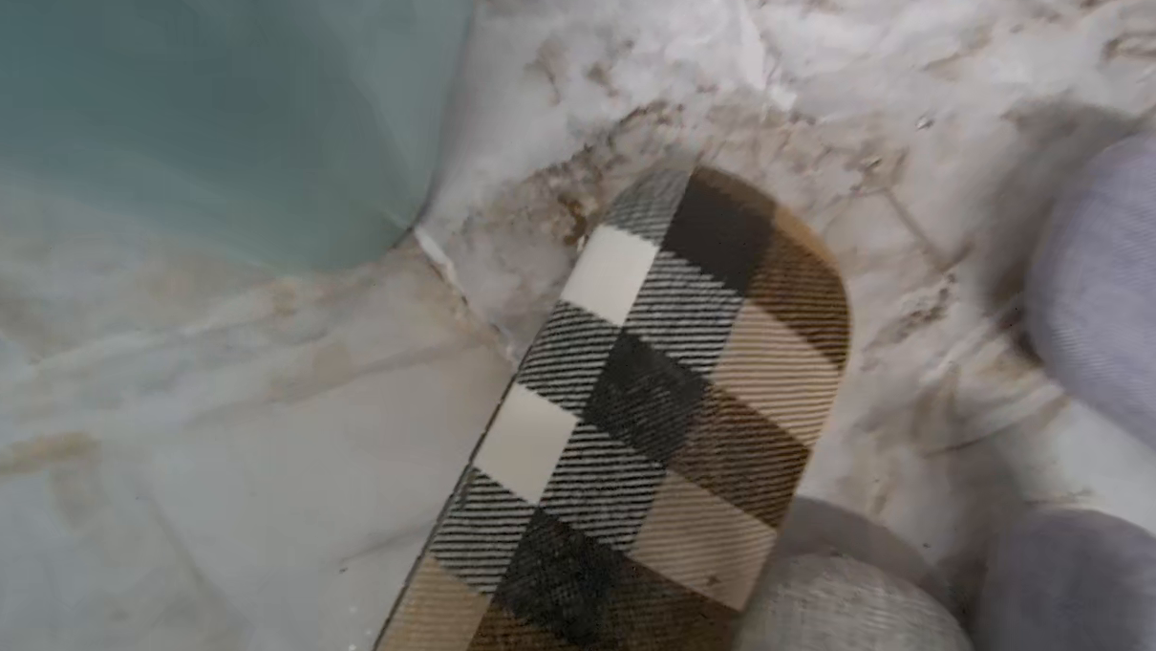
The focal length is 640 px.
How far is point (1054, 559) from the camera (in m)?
0.127
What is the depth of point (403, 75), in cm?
15.0
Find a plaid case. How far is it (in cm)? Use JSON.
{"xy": [555, 638], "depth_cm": 11.3}
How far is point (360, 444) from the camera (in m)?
0.145
